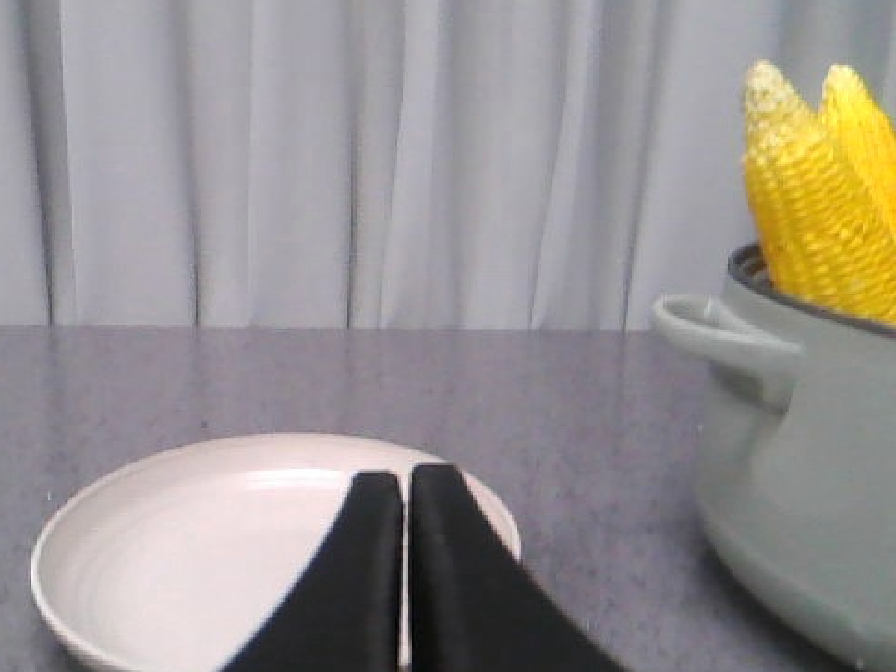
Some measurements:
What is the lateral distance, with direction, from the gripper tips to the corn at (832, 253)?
16.7 cm right
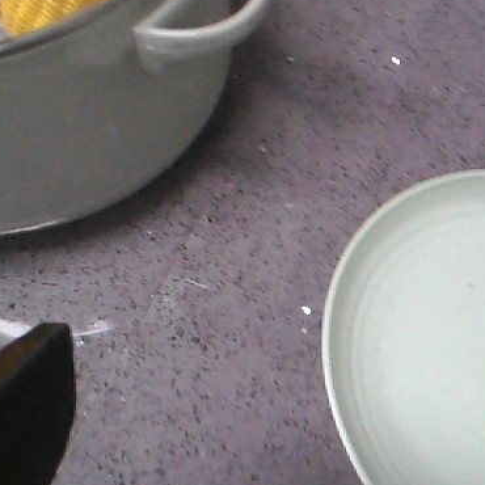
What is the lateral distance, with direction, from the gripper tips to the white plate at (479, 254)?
10.0 cm right
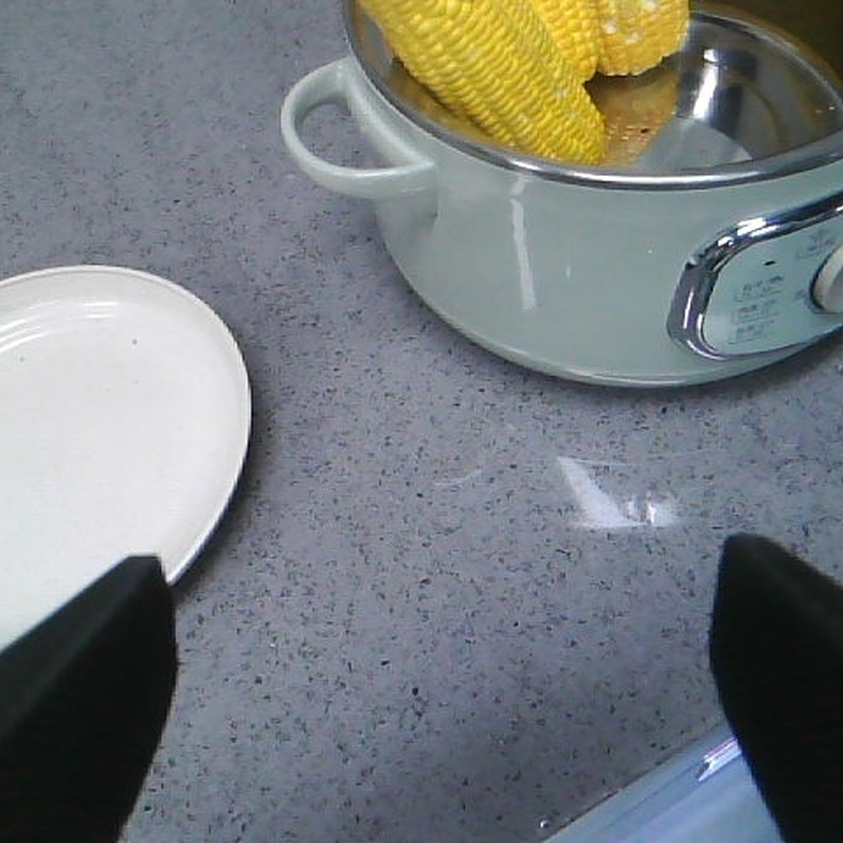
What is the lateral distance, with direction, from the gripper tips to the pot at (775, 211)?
10.8 cm right
